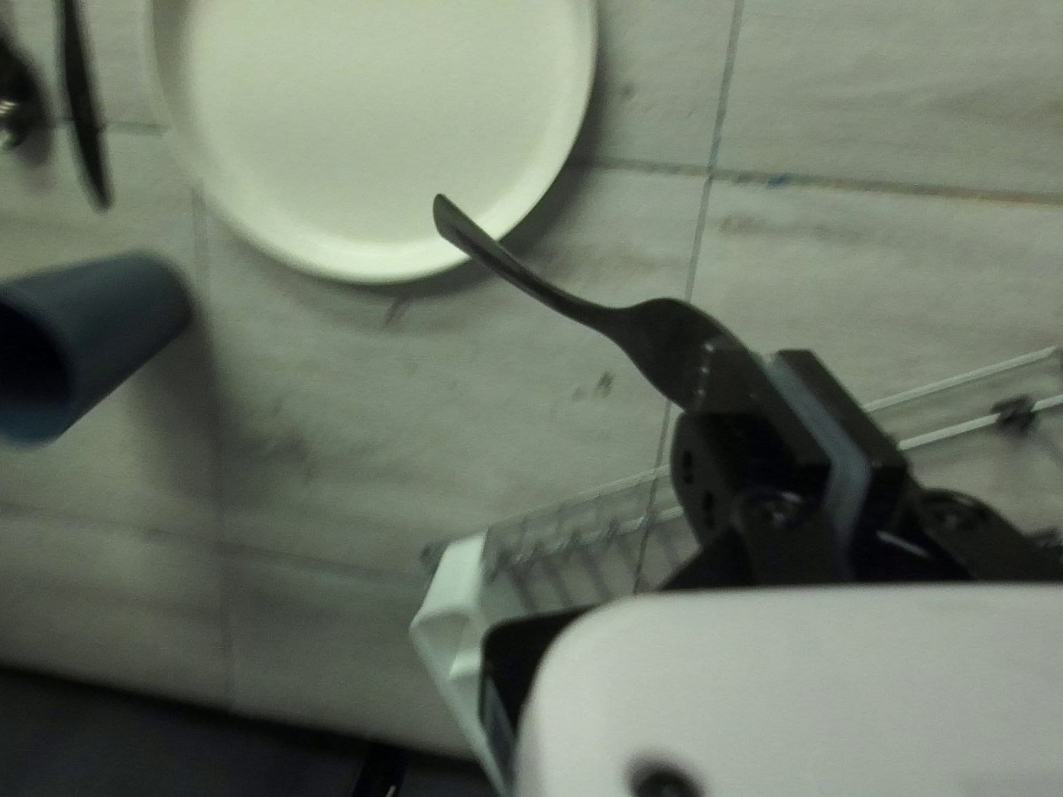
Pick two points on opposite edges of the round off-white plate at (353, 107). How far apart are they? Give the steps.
Real size ≈ 23.4 cm
Opposite edges: (174, 141), (573, 141)
Apparent size = 573 - 174 = 399 px
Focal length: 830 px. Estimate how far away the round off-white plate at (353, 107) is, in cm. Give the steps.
Distance = focal length * real size / apparent size = 830 * 23.4 / 399 = 48.7 cm
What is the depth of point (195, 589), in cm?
65.4
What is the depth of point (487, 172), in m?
0.48
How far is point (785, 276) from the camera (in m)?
0.47
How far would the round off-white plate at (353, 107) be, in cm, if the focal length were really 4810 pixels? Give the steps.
Distance = focal length * real size / apparent size = 4810 * 23.4 / 399 = 282.1 cm
